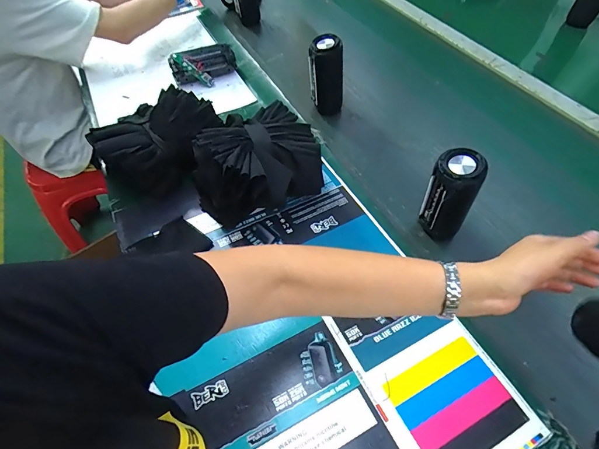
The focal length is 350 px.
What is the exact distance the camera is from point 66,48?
2.268 feet

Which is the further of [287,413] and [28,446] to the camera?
[287,413]

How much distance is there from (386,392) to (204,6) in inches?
38.91

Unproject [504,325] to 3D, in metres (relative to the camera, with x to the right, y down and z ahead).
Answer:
(0.273, 0.135, 0.460)

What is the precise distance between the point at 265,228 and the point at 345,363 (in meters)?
0.235

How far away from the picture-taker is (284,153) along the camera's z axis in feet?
1.643

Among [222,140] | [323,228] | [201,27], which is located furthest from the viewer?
[201,27]

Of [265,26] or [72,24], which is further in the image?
[265,26]

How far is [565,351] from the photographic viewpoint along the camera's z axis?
0.437 metres

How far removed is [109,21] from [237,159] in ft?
1.604

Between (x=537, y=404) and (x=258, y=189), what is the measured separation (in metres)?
0.426

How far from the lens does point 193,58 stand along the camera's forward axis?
0.724m

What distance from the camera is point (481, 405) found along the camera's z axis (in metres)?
0.395

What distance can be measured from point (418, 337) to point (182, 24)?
88.7 centimetres

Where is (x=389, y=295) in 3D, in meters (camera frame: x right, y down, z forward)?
(0.089, 0.070, 0.342)

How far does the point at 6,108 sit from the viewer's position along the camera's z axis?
0.761 meters

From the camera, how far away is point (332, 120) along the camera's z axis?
73.3cm

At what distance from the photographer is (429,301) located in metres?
0.344

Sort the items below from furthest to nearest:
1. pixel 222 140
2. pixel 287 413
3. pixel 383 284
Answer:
pixel 222 140 → pixel 287 413 → pixel 383 284

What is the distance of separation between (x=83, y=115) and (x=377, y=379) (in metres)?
0.898

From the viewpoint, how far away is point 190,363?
0.423 m

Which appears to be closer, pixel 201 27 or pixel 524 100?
pixel 524 100

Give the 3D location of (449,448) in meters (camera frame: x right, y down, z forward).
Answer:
(0.162, 0.242, 0.373)
